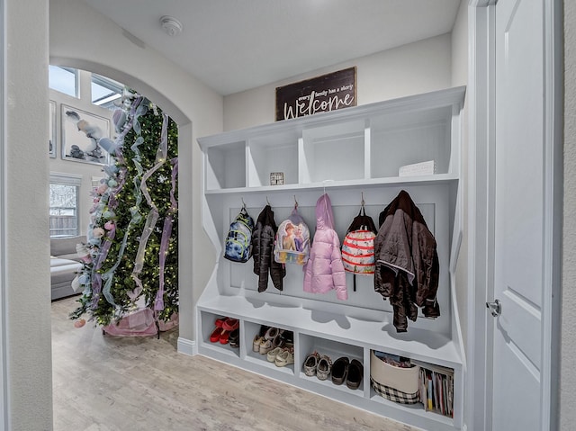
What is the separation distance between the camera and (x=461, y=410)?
1357mm

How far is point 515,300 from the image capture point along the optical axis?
0.95 m

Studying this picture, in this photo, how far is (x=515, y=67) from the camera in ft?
3.12

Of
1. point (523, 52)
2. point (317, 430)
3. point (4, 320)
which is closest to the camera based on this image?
point (4, 320)

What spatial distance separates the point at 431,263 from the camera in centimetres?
151

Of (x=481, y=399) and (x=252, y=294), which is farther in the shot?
(x=252, y=294)

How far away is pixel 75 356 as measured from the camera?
215 centimetres

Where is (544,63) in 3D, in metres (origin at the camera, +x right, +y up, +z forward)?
(0.57, 0.34, 0.54)

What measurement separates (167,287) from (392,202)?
2170 millimetres

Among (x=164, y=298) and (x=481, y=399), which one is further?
(x=164, y=298)

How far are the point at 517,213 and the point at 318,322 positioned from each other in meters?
1.39

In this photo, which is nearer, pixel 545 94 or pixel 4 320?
pixel 545 94

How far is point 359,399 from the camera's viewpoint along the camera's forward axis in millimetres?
1601

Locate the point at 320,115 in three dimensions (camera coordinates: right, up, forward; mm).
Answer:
(235, 715, 1758)

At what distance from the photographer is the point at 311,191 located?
2.05 metres

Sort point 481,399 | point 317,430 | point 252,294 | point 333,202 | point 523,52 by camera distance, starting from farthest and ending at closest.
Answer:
point 252,294 > point 333,202 > point 317,430 > point 481,399 > point 523,52

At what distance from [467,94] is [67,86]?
713cm

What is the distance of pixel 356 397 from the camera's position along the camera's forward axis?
1.61 m

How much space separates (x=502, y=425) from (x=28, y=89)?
7.04 ft

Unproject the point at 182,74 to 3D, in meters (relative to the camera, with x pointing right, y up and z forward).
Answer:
(-0.91, 1.21, 2.11)

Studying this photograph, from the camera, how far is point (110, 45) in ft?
5.29

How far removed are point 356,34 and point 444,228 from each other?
57.8 inches

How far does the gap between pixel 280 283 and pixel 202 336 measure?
89cm
